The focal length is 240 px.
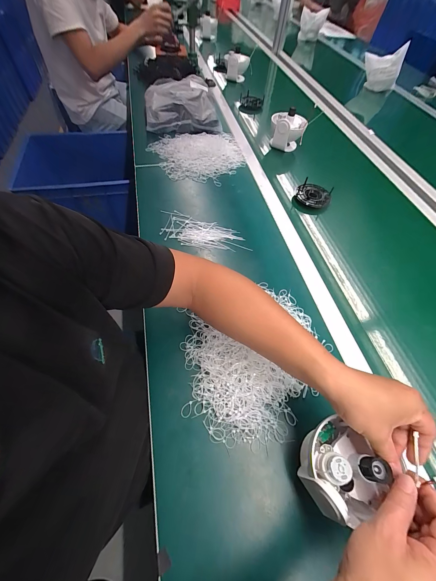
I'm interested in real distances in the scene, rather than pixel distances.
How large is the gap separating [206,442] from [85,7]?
4.895 feet

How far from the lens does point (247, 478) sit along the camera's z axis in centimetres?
34.1

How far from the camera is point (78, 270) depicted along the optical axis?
0.740 ft

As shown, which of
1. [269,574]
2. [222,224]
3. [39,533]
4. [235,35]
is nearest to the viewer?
[39,533]

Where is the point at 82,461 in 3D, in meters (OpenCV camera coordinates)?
(-0.132, 0.166, 0.235)

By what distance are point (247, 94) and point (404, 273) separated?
0.956 metres

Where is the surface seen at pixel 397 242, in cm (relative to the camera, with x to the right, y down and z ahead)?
(58.3, -15.7, 78.6)

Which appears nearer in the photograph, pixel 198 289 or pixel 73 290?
pixel 73 290

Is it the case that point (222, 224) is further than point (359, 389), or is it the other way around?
point (222, 224)

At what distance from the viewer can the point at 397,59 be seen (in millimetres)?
1137

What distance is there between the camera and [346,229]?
32.70 inches

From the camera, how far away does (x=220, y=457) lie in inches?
13.84

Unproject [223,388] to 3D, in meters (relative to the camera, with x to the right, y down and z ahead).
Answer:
(0.010, 0.156, 0.386)

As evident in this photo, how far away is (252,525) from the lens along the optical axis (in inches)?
12.43

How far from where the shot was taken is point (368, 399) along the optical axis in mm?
257

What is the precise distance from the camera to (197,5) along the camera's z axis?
3.243 feet

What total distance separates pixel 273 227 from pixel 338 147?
428 millimetres

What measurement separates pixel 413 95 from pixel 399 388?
5.217 ft

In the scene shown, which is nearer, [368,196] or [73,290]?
[73,290]

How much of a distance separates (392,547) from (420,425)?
11.3 cm

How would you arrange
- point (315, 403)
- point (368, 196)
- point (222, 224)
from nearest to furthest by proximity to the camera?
point (315, 403) → point (222, 224) → point (368, 196)

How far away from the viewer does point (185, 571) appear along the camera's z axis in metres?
0.287

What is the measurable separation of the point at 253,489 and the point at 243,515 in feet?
0.102
